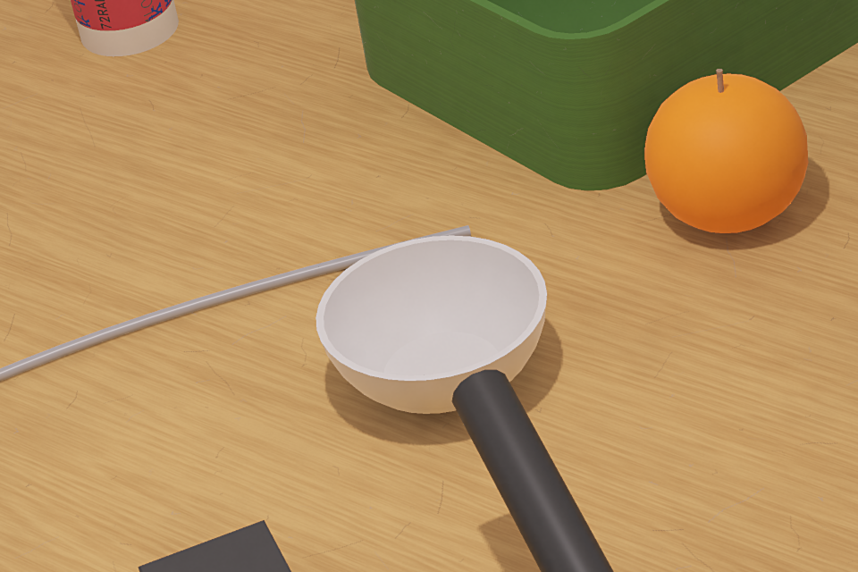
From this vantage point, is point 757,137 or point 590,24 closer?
point 757,137

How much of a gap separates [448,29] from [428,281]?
141mm

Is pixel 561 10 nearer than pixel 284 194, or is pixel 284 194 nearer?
pixel 284 194

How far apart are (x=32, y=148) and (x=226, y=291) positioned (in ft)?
0.562

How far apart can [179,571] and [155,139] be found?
0.327 meters

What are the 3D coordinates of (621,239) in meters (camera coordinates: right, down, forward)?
(0.082, -0.020, 1.068)

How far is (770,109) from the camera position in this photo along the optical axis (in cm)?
102.9

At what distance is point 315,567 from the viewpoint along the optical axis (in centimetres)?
93.4

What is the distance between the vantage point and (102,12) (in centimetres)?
123.2

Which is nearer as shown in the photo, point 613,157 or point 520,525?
point 520,525

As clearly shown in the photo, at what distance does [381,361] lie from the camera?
1017mm

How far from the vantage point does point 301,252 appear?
1.094m

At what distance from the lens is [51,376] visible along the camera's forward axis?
1048 millimetres

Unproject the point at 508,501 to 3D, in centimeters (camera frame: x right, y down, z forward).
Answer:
(2.7, 7.4, 86.2)

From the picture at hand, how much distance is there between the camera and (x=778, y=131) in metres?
1.026

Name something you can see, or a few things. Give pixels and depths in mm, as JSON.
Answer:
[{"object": "bowl", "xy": [432, 319], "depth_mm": 1030}]

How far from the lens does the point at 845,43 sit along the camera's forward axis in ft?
3.797

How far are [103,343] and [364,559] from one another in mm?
187
